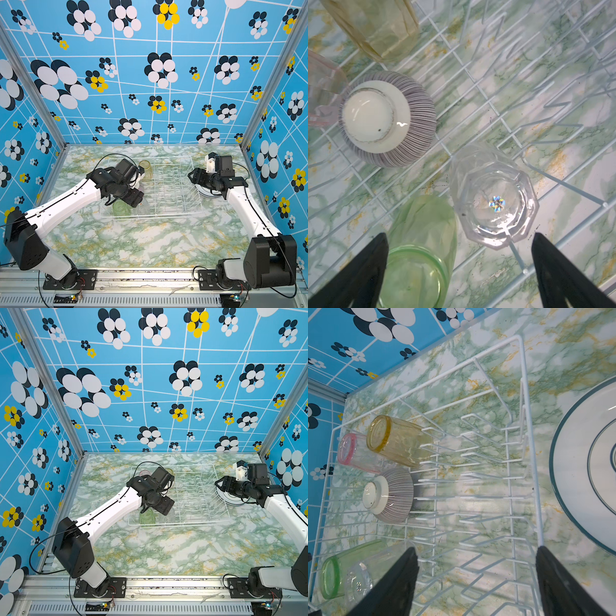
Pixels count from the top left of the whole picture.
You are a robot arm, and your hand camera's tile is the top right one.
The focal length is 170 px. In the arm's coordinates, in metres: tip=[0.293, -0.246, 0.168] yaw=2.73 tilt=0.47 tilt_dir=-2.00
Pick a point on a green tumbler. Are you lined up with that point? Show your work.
Green tumbler: pixel (423, 240)
Going straight down, the gripper lands at: (456, 212)
Offset right in the picture ≈ -0.029 m
Offset up in the picture ≈ -0.026 m
Picture right, in the arm's axes = (cos(yaw), sin(yaw)) = (cos(2.73), sin(2.73)) = (-0.916, 0.400)
Picture up, in the arm's axes = (-sin(yaw), cos(yaw)) = (-0.400, -0.916)
Move = offset right * picture right + offset up * picture up = -0.029 * (-0.916, 0.400) + (-0.026) * (-0.400, -0.916) = (0.037, 0.012) m
Target = tip + move = (0.293, -0.246) + (0.037, 0.012) = (0.330, -0.234) m
Distance to move = sqrt(0.037^2 + 0.012^2) = 0.039 m
Lined up (within 0.02 m)? 0.039 >= 0.02, so no
